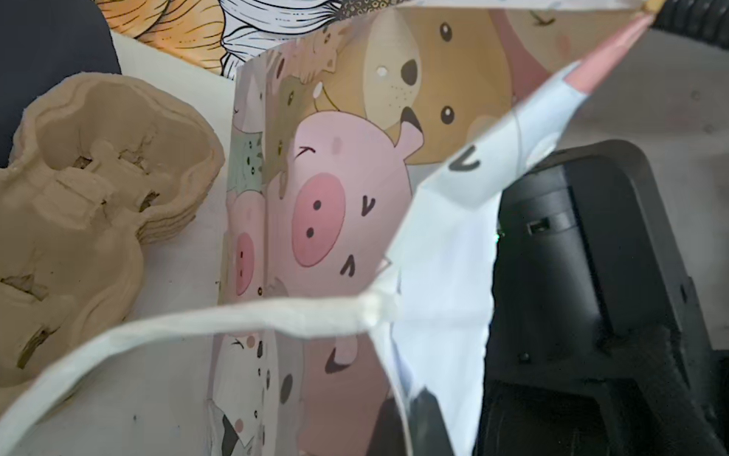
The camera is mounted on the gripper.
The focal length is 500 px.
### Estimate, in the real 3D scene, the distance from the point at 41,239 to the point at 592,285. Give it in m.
0.267 m

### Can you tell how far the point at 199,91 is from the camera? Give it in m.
0.502 m

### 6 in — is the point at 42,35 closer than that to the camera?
nope

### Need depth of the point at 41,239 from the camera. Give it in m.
0.276 m

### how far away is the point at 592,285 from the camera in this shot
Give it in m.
0.141 m

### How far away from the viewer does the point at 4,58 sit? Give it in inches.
12.9 in

